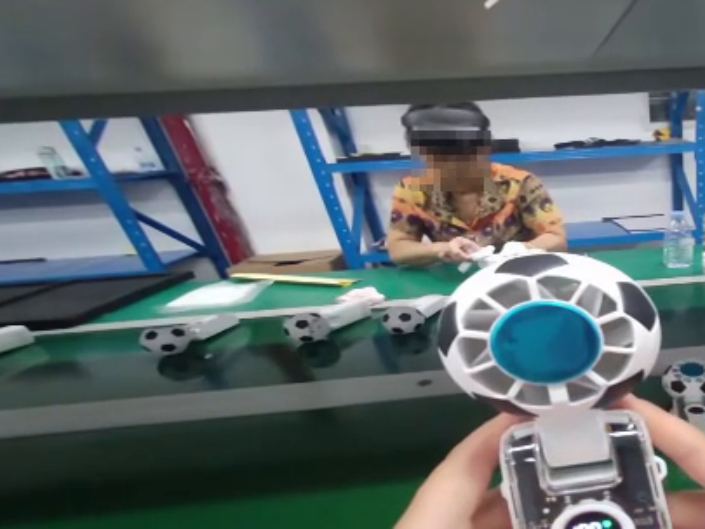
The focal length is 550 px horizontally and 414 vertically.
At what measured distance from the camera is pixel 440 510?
0.15 m

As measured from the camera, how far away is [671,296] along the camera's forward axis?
45.98 inches

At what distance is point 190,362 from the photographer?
3.656 feet

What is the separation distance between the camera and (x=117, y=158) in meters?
4.35

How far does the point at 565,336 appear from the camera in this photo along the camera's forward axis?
13.1 centimetres

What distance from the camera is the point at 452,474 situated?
0.16 metres
